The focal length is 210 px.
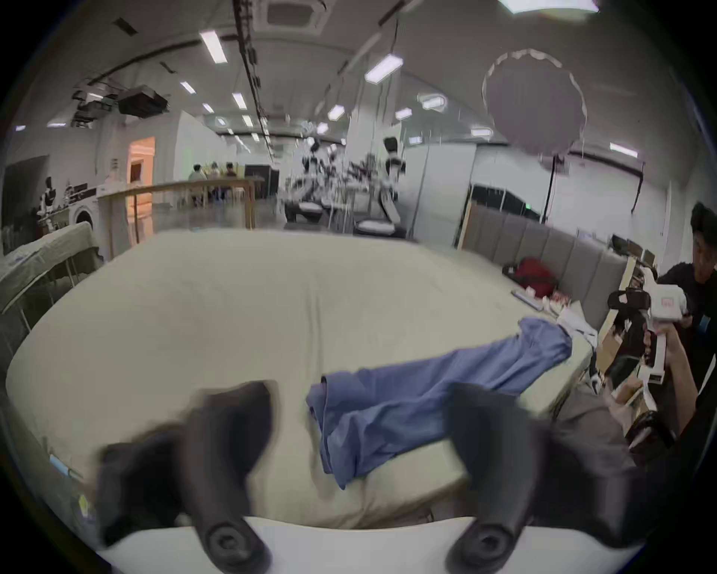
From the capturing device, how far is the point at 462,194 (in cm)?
262.1

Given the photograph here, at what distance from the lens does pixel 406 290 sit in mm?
602

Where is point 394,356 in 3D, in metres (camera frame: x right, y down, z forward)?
(0.061, 0.116, 0.343)

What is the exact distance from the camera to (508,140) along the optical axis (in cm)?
110.1

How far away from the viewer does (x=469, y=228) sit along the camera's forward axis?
137.3cm

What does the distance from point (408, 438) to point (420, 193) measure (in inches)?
150.96

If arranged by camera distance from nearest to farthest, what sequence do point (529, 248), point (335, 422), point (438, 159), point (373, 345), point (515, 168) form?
point (335, 422) < point (373, 345) < point (529, 248) < point (438, 159) < point (515, 168)

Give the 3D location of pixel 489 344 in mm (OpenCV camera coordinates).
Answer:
(283, 124, 396)

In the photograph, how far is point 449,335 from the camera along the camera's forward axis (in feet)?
1.40

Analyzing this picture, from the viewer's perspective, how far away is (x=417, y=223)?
11.685ft

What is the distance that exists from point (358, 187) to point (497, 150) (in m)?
6.03

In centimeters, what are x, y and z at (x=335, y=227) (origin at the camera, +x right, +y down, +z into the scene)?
(-42.2, -107.0, 367.6)

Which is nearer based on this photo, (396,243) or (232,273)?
(232,273)

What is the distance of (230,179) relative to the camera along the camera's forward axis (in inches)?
54.19

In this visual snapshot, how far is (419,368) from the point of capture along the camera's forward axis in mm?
295

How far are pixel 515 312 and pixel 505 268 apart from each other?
532 mm

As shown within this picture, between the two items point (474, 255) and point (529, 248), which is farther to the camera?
point (474, 255)

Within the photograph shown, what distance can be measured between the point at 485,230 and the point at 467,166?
1.94 metres

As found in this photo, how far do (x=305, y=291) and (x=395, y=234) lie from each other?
242.2cm

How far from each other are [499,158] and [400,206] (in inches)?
207.78

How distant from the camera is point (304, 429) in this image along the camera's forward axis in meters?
0.20

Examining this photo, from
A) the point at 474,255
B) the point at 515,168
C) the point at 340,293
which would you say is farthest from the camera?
the point at 515,168

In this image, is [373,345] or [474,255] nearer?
[373,345]
